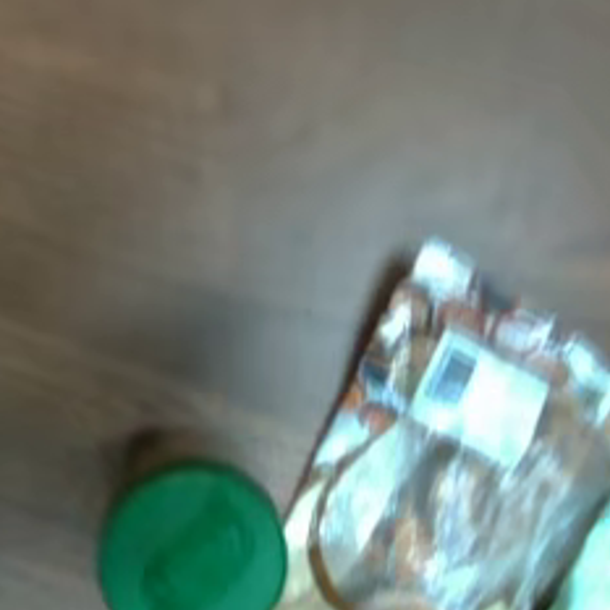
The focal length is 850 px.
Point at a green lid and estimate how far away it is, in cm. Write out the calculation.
Position in the image: (195, 543)
Edges: (100, 557), (284, 557)
Span in the image = 284 - 100 = 184 px
Physical span ≈ 6.3 cm
Distance = focal length × physical span / span in the image = 850 × 6.3 / 184 = 29.1 cm
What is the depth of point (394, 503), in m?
0.360
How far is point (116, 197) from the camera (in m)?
0.365
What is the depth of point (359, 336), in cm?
37.5
